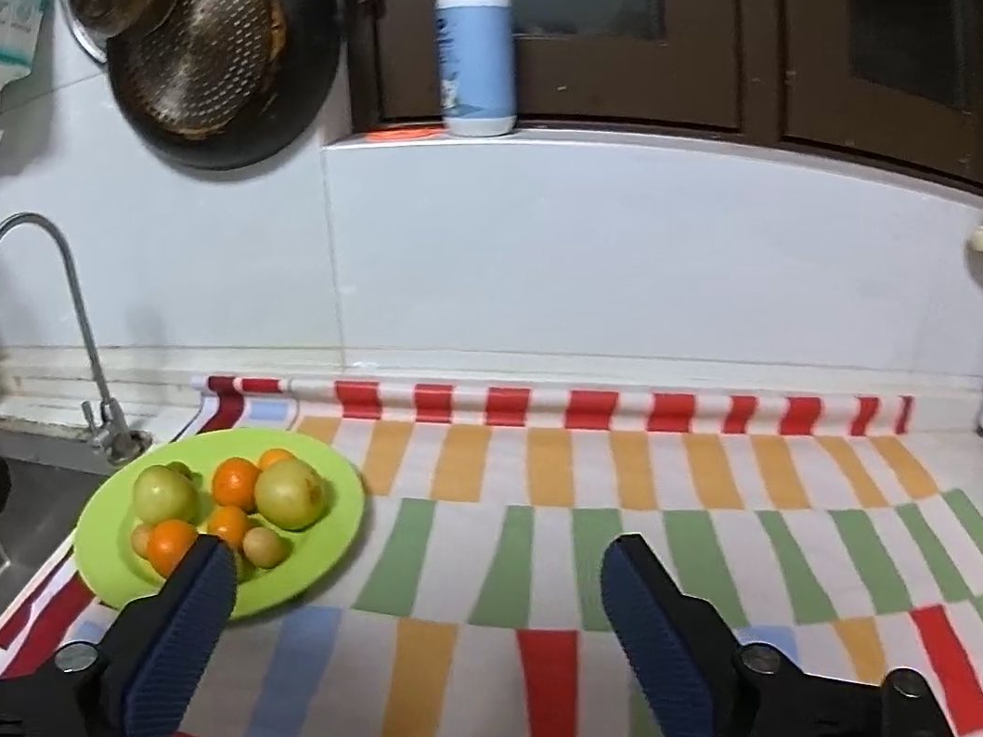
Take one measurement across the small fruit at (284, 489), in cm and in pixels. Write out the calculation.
Real size ≈ 4.9 cm
Endpoints: (263, 472), (319, 517)
Size in pixels = √((319 − 263)² + (517 − 472)²) = 72 px
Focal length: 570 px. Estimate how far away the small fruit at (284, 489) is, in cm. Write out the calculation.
Depth = focal length × real size ÷ size in pixels = 570 × 4.9 ÷ 72 = 38.8 cm
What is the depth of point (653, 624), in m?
0.087
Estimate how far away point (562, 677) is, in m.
0.275
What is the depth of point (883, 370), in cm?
43.3
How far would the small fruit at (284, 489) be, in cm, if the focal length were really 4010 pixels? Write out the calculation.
Depth = focal length × real size ÷ size in pixels = 4010 × 4.9 ÷ 72 = 272.9 cm
